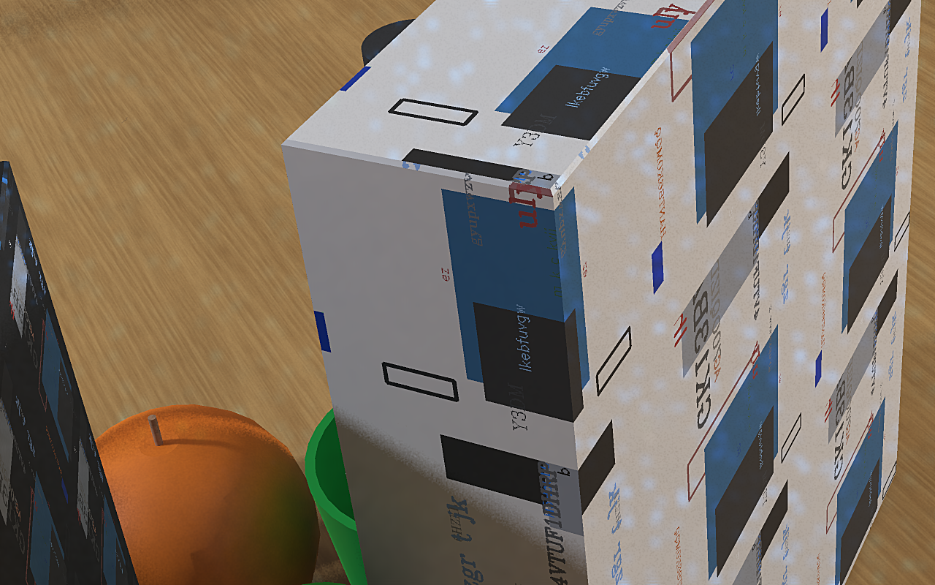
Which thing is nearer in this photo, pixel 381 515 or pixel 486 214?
pixel 486 214

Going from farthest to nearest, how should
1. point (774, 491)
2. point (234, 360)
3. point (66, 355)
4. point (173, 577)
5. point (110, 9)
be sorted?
point (110, 9)
point (234, 360)
point (173, 577)
point (774, 491)
point (66, 355)

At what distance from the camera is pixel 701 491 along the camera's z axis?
1.258 feet

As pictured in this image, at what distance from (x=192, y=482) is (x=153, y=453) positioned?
0.056 feet

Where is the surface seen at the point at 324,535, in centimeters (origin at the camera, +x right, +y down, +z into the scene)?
(-4.9, 8.3, 58.7)

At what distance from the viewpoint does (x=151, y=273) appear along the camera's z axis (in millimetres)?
729

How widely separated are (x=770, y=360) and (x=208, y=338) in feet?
1.070

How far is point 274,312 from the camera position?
27.41 inches

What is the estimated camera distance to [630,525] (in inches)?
13.56

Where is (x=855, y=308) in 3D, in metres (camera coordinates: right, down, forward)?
(0.109, 0.004, 0.481)

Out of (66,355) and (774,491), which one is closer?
(66,355)

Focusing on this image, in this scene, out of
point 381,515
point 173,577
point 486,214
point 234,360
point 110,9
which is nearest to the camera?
point 486,214

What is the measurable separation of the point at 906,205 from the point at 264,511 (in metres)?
0.213

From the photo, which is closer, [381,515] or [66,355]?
[381,515]

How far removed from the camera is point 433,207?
29.1 centimetres

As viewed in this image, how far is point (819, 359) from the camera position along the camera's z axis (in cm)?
45.6

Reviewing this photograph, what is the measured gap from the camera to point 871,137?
45.9 centimetres

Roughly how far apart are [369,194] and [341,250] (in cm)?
1.6

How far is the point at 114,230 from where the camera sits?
76.0 centimetres

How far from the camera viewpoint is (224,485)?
0.505 meters

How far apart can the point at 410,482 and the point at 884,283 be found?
222mm

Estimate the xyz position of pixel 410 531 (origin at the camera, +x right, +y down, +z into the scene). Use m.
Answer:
(-0.011, 0.048, 0.346)

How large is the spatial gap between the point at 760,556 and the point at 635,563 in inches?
3.93
